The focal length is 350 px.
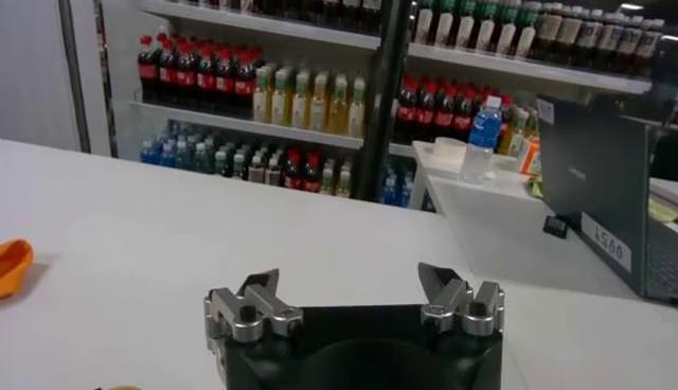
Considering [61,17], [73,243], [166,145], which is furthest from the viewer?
[61,17]

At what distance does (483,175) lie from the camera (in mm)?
854

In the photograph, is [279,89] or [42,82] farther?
[42,82]

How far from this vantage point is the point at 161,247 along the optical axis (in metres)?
0.44

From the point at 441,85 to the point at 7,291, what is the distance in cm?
127.9

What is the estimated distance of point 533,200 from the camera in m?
0.81

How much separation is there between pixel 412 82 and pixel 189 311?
114.5 cm

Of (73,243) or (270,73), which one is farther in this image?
(270,73)

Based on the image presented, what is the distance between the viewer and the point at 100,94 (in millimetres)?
1876

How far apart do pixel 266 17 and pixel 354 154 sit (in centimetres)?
64.1

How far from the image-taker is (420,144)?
113.8cm

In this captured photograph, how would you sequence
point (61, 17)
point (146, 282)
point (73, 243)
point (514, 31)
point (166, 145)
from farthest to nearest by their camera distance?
1. point (61, 17)
2. point (166, 145)
3. point (514, 31)
4. point (73, 243)
5. point (146, 282)

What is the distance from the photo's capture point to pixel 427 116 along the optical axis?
128.7 cm

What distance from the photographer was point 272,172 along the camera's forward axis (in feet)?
4.51

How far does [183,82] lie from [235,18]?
0.987 ft

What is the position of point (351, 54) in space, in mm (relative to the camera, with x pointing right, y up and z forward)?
(36, 621, 1509)

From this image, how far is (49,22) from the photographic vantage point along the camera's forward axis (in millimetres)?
1744

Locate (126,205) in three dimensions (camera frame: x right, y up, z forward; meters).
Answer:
(-0.317, -0.009, 0.511)

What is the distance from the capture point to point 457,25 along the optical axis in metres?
1.19

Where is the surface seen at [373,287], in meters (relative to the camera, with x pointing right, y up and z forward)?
(0.037, -0.108, 0.428)

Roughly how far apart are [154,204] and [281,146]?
40.77 inches

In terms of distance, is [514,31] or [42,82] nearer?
[514,31]

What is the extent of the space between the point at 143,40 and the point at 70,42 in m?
0.89
